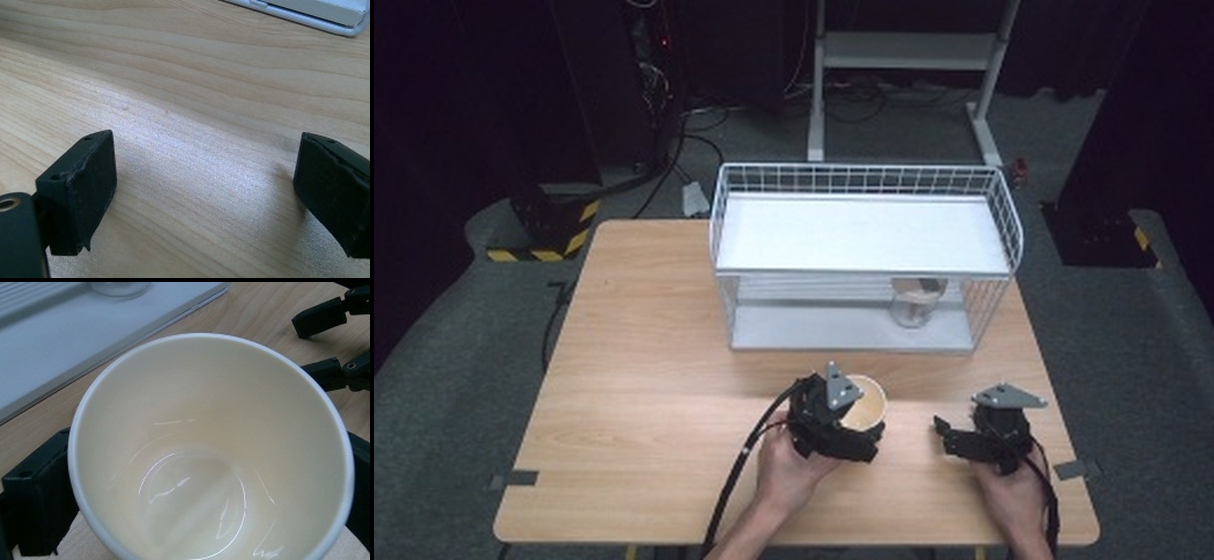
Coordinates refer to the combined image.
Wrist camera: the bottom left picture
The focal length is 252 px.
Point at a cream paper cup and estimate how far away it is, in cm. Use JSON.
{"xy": [207, 450], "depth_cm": 12.1}
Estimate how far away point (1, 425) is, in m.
0.184
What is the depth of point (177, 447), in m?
0.120
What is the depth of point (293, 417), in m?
0.088
